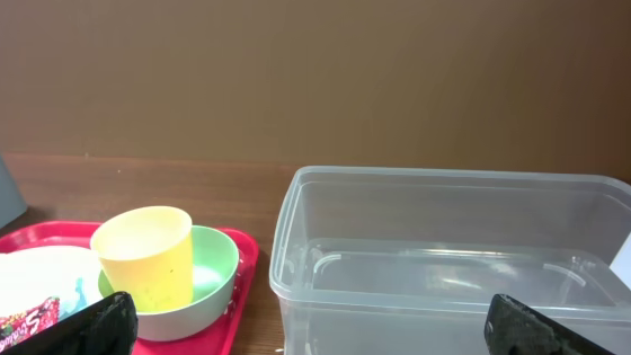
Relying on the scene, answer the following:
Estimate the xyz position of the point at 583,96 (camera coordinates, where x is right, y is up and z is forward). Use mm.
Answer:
(400, 121, 546)

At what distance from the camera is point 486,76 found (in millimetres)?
548

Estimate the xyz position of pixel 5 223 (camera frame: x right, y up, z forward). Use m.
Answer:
(-0.400, -0.060, 0.462)

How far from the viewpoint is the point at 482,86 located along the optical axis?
1.819ft

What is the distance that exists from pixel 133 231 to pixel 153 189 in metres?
0.258

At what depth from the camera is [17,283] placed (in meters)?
0.348

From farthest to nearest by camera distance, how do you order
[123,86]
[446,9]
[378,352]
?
[123,86]
[446,9]
[378,352]

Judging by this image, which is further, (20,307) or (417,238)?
(417,238)

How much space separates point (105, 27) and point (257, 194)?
1.183ft

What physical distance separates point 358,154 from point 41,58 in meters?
0.558

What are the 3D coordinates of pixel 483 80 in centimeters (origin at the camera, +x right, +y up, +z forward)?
(25.4, 14.6, 55.1)

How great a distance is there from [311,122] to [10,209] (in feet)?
1.433

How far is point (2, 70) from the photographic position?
2.019 ft

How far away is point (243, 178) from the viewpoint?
0.589m

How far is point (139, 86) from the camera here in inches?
23.84

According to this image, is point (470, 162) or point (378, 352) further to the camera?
point (470, 162)

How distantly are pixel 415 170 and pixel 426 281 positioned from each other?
113 mm

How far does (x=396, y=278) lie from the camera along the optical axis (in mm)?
374

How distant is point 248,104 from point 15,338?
1.399 ft

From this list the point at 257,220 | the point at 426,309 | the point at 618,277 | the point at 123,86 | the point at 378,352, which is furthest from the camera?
the point at 123,86

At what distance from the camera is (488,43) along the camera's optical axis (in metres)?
0.528

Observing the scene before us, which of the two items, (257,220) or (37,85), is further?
(37,85)

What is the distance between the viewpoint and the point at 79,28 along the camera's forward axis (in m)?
0.573
